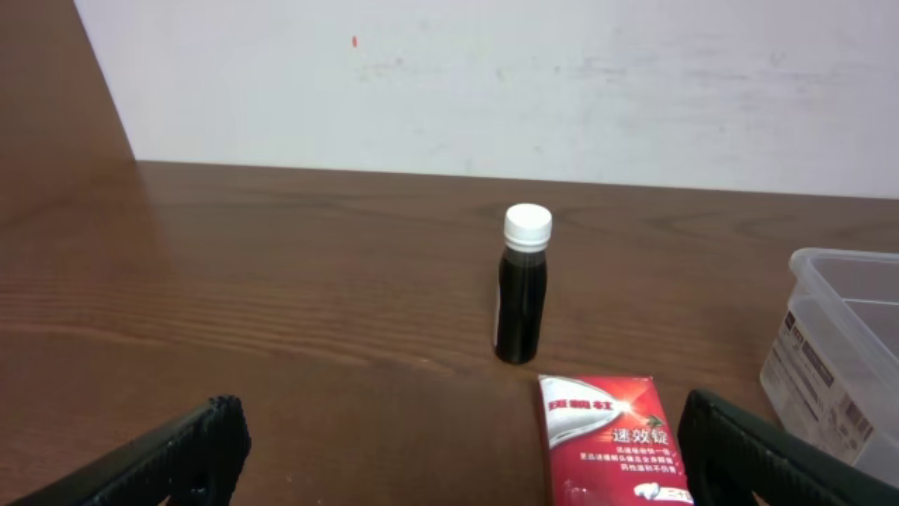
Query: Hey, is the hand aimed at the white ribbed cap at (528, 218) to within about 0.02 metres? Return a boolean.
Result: false
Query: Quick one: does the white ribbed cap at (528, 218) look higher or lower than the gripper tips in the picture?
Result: higher
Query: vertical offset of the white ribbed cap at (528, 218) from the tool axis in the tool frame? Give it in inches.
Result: down: 1.4 inches
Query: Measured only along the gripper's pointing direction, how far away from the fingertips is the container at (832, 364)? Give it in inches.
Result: 4.8 inches
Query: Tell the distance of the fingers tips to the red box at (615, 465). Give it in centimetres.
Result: 17.1 centimetres
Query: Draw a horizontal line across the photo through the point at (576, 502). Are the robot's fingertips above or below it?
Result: above
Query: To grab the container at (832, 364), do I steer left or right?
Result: right
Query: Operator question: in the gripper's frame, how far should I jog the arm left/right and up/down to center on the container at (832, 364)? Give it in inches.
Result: right: 8.0 inches / down: 3.4 inches
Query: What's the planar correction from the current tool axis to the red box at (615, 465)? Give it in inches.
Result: right: 3.2 inches / down: 4.8 inches
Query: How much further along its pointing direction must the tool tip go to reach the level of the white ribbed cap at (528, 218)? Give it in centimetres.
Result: 19.8 centimetres
